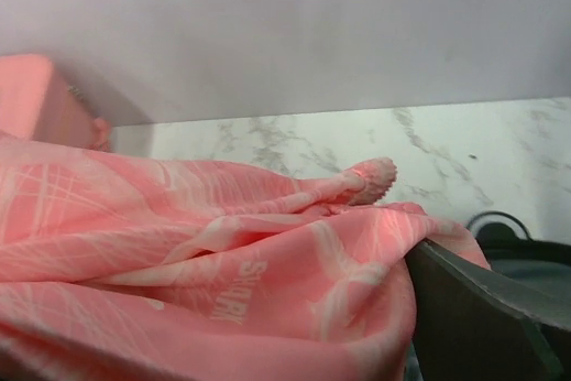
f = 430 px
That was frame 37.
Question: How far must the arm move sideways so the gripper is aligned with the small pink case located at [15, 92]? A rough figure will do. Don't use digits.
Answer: Left by twenty-three centimetres

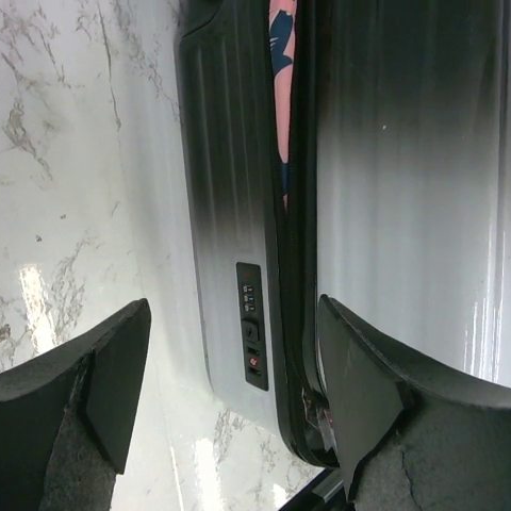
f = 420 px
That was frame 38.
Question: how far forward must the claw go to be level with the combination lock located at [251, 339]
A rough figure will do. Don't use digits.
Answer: Seven centimetres

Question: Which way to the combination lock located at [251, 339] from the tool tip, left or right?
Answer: Right

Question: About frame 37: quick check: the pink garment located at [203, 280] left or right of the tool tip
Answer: Left

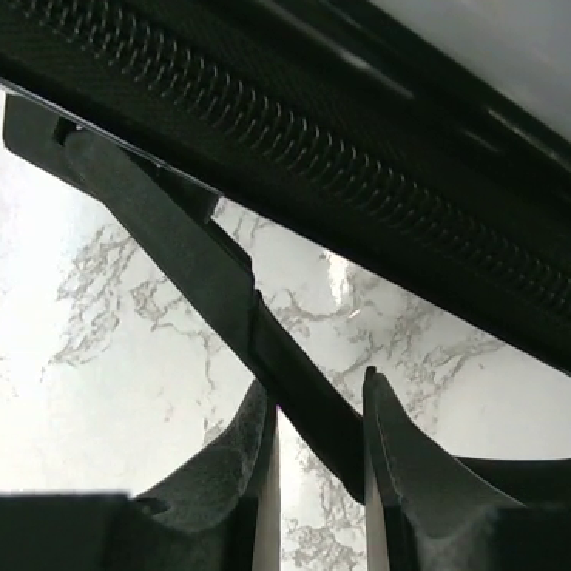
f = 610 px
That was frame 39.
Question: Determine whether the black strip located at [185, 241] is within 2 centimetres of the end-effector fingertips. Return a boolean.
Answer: False

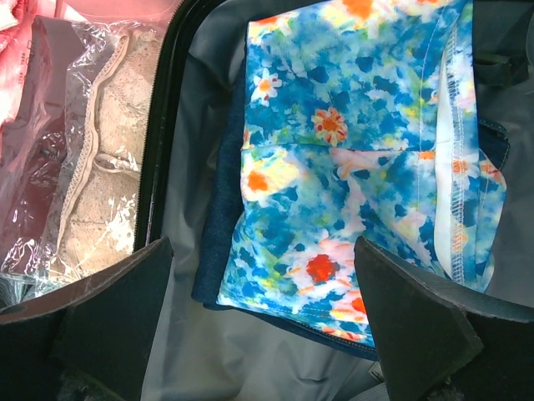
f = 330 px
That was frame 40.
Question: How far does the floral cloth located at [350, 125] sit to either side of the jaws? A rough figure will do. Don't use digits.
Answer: Right by six centimetres

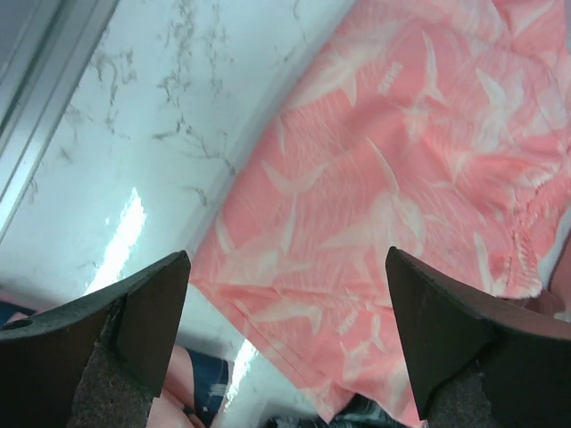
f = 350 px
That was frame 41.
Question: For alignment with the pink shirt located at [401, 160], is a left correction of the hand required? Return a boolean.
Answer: False

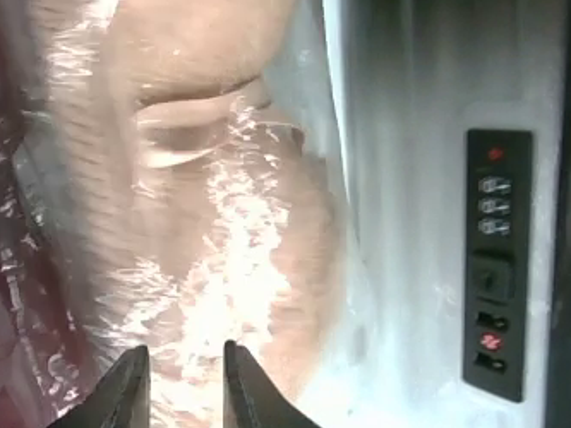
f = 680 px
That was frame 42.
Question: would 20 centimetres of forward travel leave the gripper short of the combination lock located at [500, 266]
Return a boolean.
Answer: False

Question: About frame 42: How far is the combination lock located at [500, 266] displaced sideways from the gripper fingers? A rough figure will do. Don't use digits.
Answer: Right by eleven centimetres

